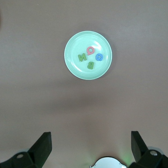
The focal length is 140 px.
Query: To pick up the mint green plate located at column 72, row 66, how wide is it across? Reply in plain English.
Result: About 20.0cm, judging by the image.
